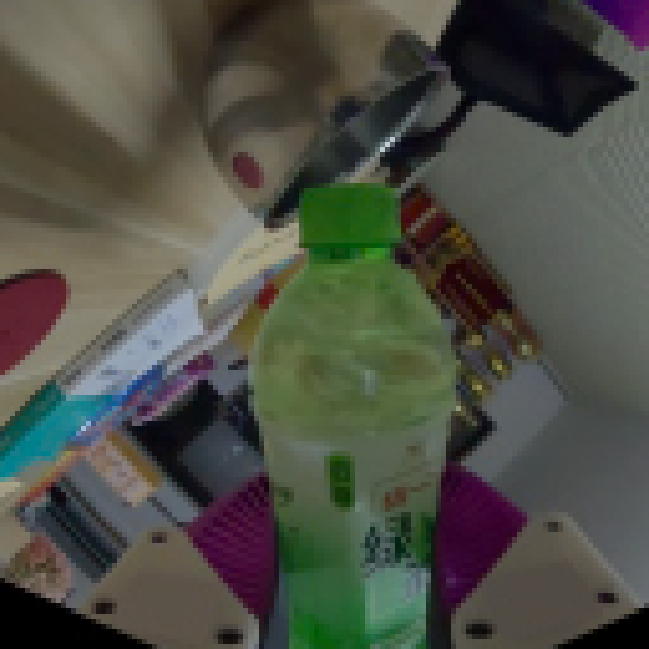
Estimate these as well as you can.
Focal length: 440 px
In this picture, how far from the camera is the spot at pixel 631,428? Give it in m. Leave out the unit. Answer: 2.47
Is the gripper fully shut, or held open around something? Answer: Partly open, around a bottle
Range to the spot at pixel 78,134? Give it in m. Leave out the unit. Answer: 0.12
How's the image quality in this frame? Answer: It's fairly blurry and low-res, with somewhat dim lighting.
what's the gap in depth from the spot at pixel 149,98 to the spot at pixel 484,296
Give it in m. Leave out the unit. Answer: 2.94
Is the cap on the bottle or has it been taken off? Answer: Cap is on
